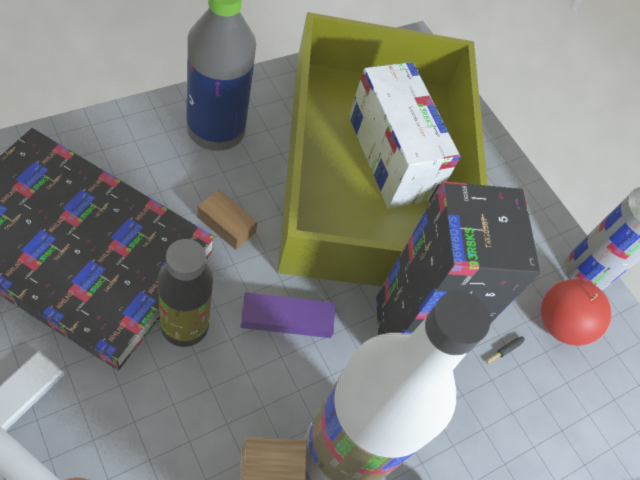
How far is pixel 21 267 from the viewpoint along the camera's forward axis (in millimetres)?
613

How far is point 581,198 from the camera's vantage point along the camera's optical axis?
1963 millimetres

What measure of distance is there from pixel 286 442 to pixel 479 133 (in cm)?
38.5

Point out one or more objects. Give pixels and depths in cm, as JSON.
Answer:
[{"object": "plug", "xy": [507, 348], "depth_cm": 67.9}, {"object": "bottle", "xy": [394, 394], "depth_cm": 40.9}]

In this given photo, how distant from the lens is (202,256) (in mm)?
528

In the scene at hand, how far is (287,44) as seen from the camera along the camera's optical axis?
6.775 ft

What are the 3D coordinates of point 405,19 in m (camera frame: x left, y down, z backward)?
(-0.279, -0.720, -2.217)

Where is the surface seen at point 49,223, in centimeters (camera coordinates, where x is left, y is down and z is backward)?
(25.5, -1.6, -64.0)

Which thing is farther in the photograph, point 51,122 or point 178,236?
point 51,122

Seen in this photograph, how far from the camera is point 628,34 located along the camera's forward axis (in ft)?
7.82

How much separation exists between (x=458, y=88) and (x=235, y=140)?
27.6 cm

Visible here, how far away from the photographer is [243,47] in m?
0.64

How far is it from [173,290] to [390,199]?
0.937 ft

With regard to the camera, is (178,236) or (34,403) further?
(178,236)

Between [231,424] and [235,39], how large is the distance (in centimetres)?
35.0

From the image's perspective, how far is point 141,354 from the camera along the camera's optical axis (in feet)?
2.03

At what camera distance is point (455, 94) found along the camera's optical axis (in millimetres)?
820

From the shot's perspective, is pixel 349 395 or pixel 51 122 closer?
pixel 349 395
